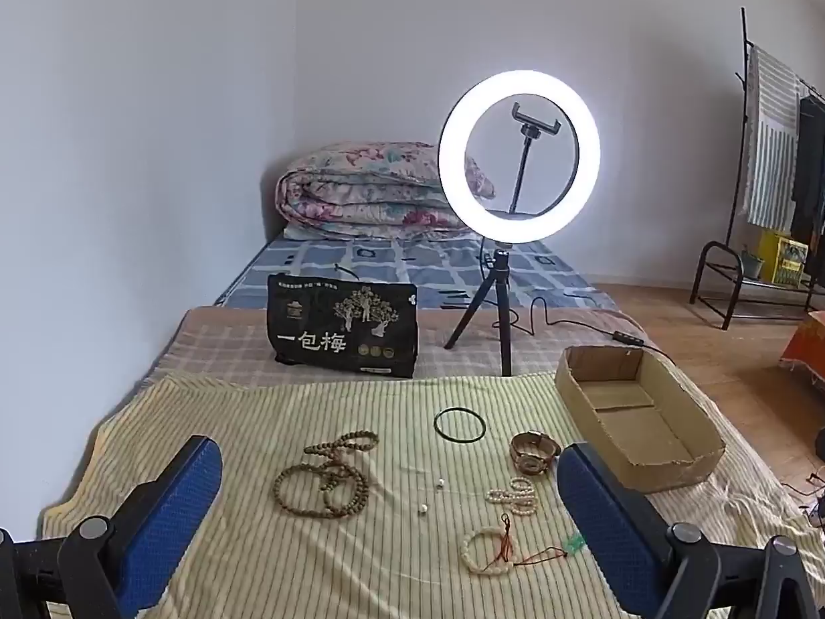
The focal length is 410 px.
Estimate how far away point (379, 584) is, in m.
0.324
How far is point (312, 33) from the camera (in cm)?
144.3
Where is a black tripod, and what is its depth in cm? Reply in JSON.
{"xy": [534, 128], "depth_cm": 49.3}
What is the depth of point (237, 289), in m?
1.004
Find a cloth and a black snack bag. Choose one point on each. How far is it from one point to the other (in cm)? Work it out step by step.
Cloth: at (351, 188), depth ≈ 132.0 cm
Black snack bag: at (322, 321), depth ≈ 62.8 cm
Difference in the image plane ≈ 44.8 cm
Depth difference = 132.0 − 62.8 = 69.2 cm
Straight-line distance = √(difference in the image plane² + depth difference²) = √(44.8² + 69.2²) = 82.4 cm
